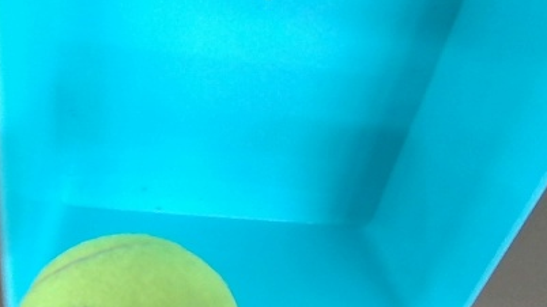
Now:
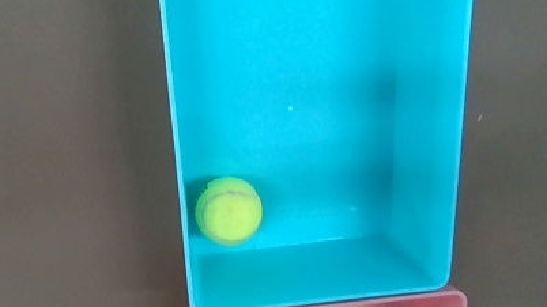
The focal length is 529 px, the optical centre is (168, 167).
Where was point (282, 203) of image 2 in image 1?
[212, 148]
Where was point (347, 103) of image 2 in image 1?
[372, 9]
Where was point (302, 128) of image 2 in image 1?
[282, 35]
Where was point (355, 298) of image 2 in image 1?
out of view
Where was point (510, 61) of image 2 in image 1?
out of view
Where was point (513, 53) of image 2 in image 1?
out of view
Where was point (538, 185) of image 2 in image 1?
out of view
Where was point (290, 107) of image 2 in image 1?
out of view
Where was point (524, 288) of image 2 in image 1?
out of view
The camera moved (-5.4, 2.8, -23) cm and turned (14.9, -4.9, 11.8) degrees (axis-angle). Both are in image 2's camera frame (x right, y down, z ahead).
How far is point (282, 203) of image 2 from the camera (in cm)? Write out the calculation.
Match in image 1: (212, 148)
Lens distortion: small
Without the rotation = (212, 148) rotated by (-14.9, 4.9, -11.8) degrees = (269, 273)
Disparity in y = 273 - 203 = 70 px
Pixels from centre = 273 - 167 = 106 px
Depth = (focal length × move down - pixels from centre × move ahead) / disparity = (529 × 2.8 - 106 × (-23)) / 70 = (1481.2 - (-2438)) / 70 = 3919.2 / 70 = 56.0 cm
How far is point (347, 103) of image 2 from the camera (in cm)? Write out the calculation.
Match in image 1: (372, 9)
Lens distortion: small
Without the rotation = (372, 9) rotated by (-14.9, 4.9, -11.8) degrees = (391, 106)
Disparity in x = 391 - 347 = 44 px
Pixels from centre = 391 - 168 = 223 px
Depth = (focal length × move right - pixels from centre × move ahead) / disparity = (529 × (-5.4) - 223 × (-23)) / 44 = (-2856.6 - (-5129)) / 44 = 2272.4 / 44 = 51.6 cm
